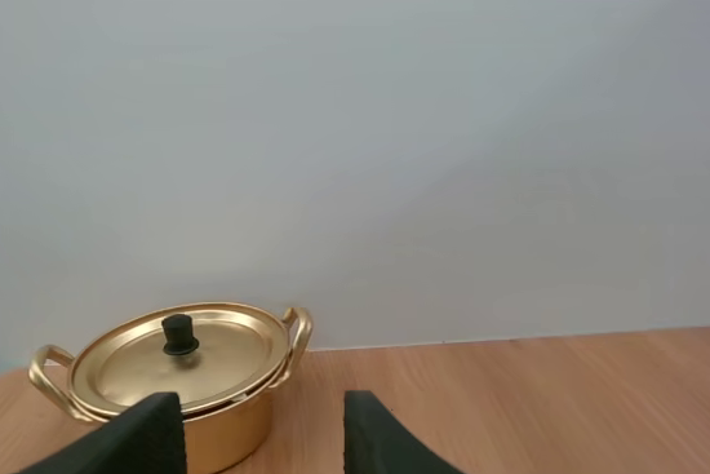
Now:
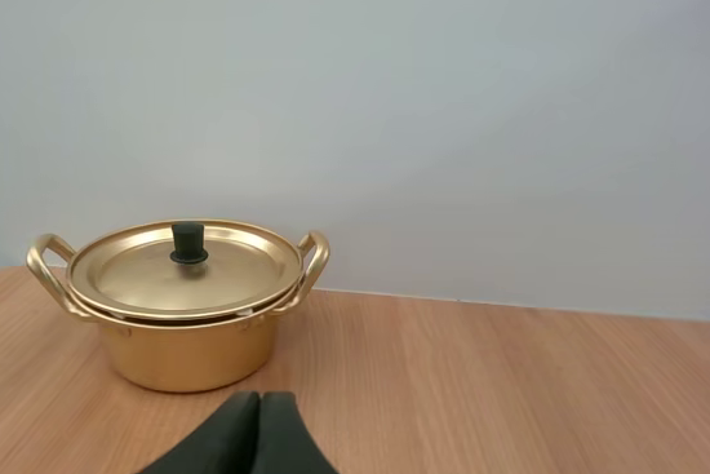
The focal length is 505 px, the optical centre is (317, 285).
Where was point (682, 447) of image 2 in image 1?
[670, 462]
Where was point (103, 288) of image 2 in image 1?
[104, 391]
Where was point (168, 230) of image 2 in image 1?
[158, 322]
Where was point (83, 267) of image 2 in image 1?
[82, 373]
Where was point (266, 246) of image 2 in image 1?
[253, 322]
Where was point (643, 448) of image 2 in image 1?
[634, 469]
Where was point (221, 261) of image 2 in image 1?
[212, 347]
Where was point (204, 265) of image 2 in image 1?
[196, 353]
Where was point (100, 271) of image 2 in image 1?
[99, 374]
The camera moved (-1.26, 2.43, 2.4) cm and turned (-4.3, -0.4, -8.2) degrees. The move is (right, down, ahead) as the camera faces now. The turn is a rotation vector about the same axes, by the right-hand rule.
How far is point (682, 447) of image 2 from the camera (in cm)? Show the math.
Same point in image 1: (670, 462)
Lens distortion: small
Without the rotation = (670, 462) rotated by (4.3, 0.4, 8.2) degrees = (640, 468)
Disparity in x = 640 − 682 = -42 px
Pixels from centre = 640 − 317 = 323 px
Depth = (focal length × move right − pixels from centre × move ahead) ÷ disparity = (505 × (-1.26) − 323 × 2.4) ÷ (-42) = (-636.3 − 775.2) ÷ (-42) = -1411.5 ÷ (-42) = 33.6 cm
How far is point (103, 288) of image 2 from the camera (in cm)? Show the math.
Same point in image 1: (104, 391)
Lens distortion: small
Without the rotation = (104, 391) rotated by (4.3, 0.4, 8.2) degrees = (100, 321)
Disparity in y = 321 − 288 = 33 px
Pixels from centre = 321 − 285 = 36 px
Depth = (focal length × move down − pixels from centre × move ahead) ÷ disparity = (505 × 2.43 − 36 × 2.4) ÷ 33 = (1227.15 − 86.4) ÷ 33 = 1140.75 ÷ 33 = 34.6 cm
